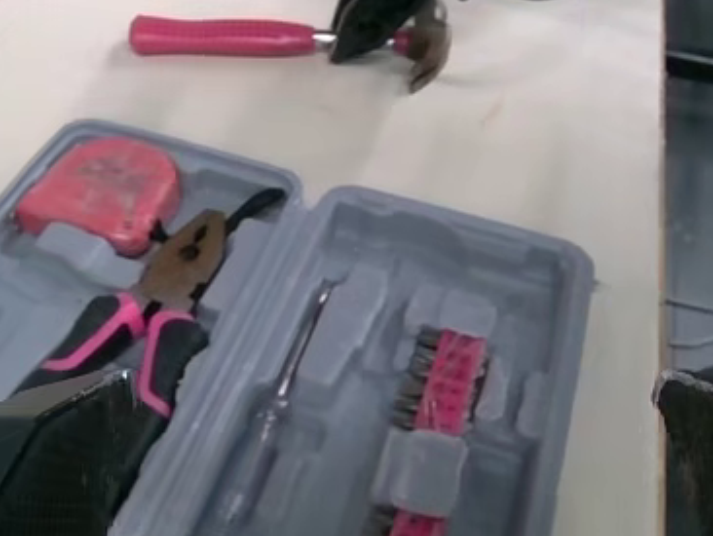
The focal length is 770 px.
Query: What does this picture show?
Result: An open grey tool case holding pliers, a screwdriver, a row of bits in a pink holder and a pinkish-red rounded object sits on a pale table, with a pink-handled hammer lying nearby.
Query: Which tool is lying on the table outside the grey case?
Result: The hammer with the pink handle is lying on the table outside the case.
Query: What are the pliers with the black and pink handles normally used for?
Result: They are normally used for gripping, bending or cutting things such as wire.
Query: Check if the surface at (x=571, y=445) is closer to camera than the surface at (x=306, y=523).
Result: Nope
